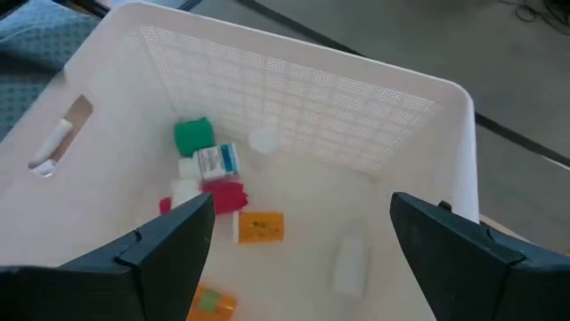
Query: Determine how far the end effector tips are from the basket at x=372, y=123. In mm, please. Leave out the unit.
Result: 273
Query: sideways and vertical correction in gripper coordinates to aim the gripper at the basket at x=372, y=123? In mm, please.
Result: 99 right and 27 down
